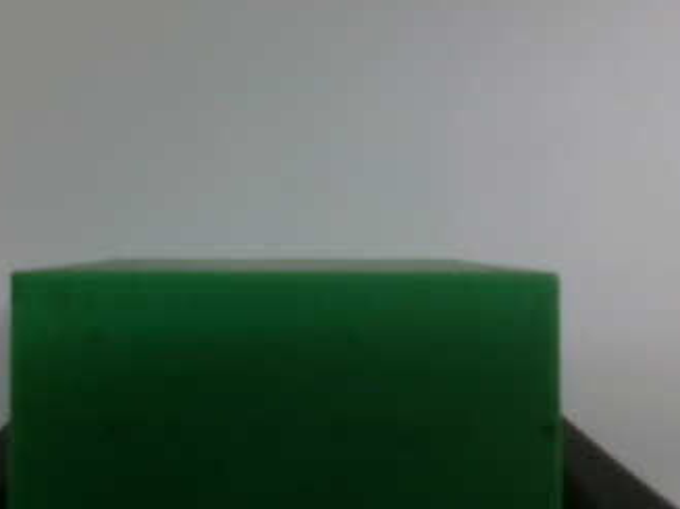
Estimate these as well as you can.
Q1. Is it the case that the surface at [612, 439] lies farther from the camera than the green cube at [285, 426]? Answer yes or no.
A1. Yes.

Q2. So how far away from us is the surface at [142, 21] in this picture?
A2. 17 centimeters.

Q3. How far back from the lens is the surface at [150, 310]?
A3. 8 centimeters.

Q4. Give the 3D distance separating the surface at [331, 248] and the green cube at [285, 426].
A4. 9 centimeters.

Q5. which is nearer, the surface at [331, 248] or the surface at [42, 360]
A5. The surface at [42, 360].

Q6. Tell me the distance from the viewpoint to the surface at [90, 146].
A6. 17 centimeters.

